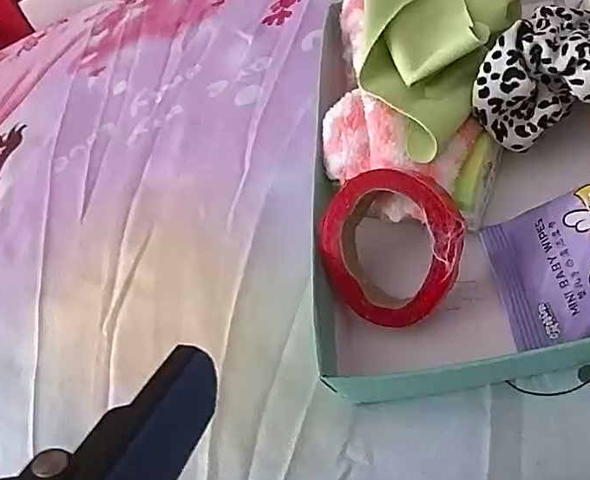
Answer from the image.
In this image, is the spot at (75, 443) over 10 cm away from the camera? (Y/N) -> Y
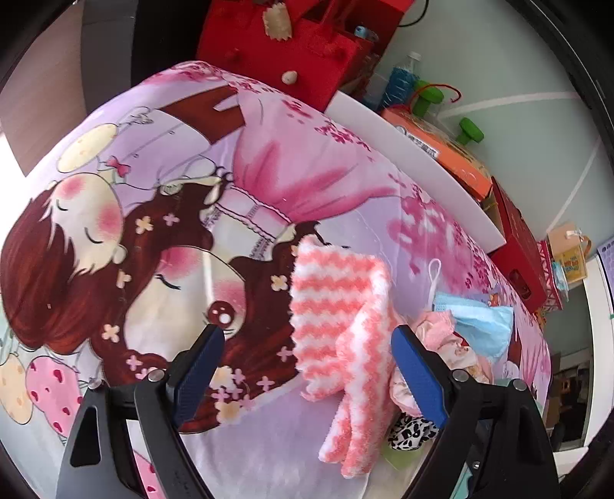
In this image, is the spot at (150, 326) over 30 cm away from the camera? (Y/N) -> N
